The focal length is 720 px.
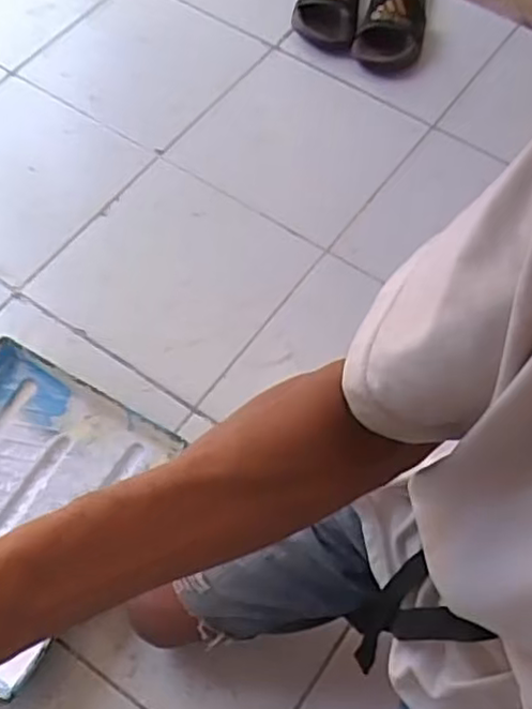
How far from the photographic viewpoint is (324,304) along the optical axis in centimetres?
102.5

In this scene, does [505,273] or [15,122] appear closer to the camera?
[505,273]

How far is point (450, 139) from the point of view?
121.3cm

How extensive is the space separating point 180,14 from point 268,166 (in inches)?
14.57

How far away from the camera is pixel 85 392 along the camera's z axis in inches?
35.60

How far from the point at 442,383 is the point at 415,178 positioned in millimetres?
923

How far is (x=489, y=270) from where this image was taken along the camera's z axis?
11.66 inches

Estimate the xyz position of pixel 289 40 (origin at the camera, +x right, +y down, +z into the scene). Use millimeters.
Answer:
(41, -527, 1254)

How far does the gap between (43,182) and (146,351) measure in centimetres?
40.8

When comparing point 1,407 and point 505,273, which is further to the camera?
point 1,407

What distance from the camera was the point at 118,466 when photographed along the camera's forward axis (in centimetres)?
88.0

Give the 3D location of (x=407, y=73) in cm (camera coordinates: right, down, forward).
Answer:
(23.5, -46.3, 122.2)

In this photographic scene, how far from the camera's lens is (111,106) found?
130.2 centimetres

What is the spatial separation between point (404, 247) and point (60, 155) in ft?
1.932

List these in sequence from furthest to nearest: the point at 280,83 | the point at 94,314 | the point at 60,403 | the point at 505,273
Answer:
the point at 280,83 > the point at 94,314 > the point at 60,403 > the point at 505,273

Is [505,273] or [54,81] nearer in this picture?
[505,273]

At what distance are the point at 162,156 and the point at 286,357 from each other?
0.413 m

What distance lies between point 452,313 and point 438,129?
992mm

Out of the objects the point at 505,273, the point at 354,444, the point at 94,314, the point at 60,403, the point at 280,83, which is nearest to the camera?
the point at 505,273

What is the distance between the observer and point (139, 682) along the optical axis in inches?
30.98

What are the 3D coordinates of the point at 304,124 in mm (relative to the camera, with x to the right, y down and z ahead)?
(64, -377, 1216)

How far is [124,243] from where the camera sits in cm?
105.9

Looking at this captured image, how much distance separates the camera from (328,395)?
0.377m
